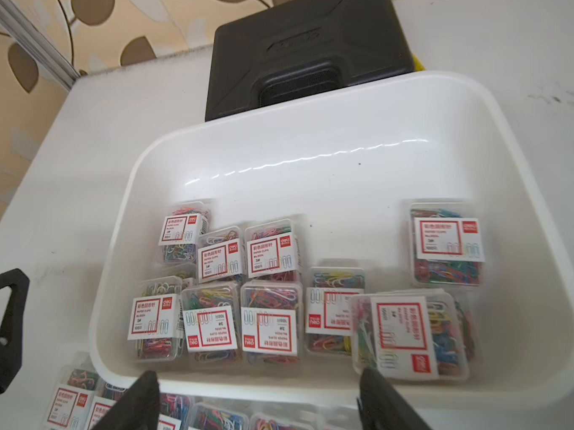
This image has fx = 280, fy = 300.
left or right: which way must the white storage box at (326,167) be moved to line up with the gripper?
A. left
B. right

A.

Select left or right: which side of the black hard case at (305,44) is the hand on in the photo?
A. right
B. left

B.

If the robot picked up the white storage box at (326,167), which way would it have to carry it in the image to reach the black hard case at (305,44), down or up?
A. down
B. up

B.

